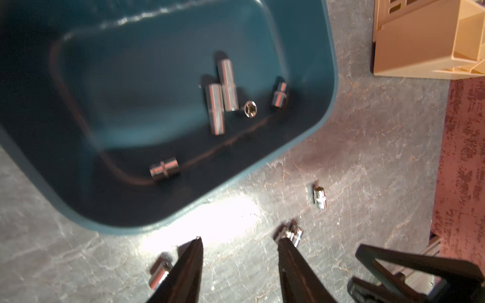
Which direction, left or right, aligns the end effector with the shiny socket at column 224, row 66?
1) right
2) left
2
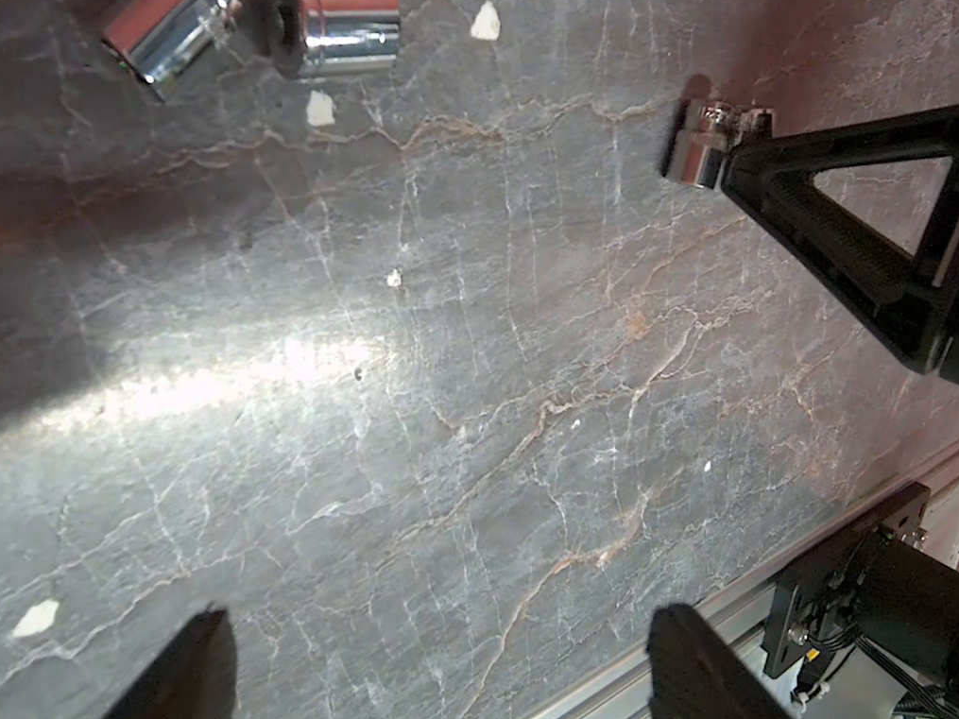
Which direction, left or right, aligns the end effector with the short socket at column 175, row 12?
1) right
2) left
2
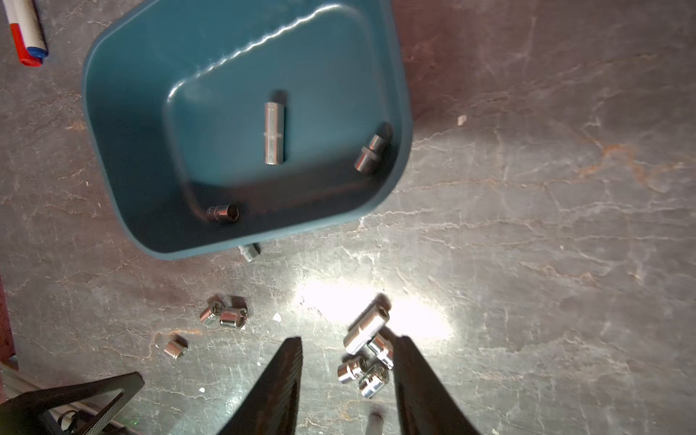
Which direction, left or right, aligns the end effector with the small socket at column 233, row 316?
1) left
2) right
1
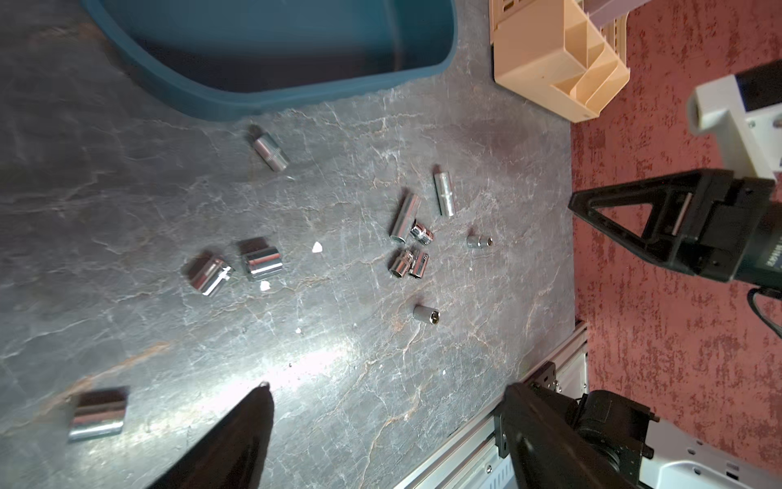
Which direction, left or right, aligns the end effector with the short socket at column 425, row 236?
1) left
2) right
2
